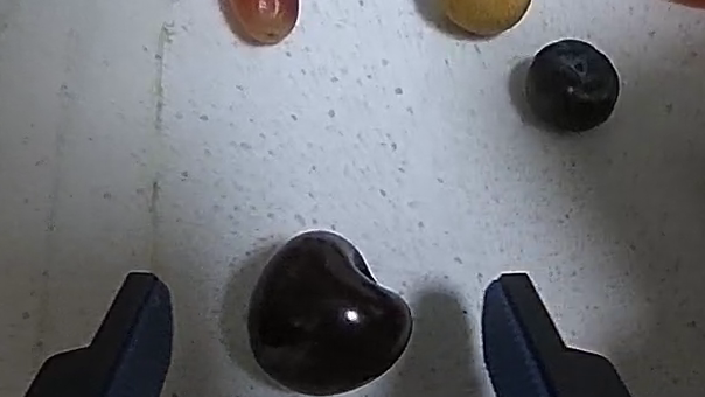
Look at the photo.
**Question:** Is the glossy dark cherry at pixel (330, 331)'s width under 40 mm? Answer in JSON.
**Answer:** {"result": true}

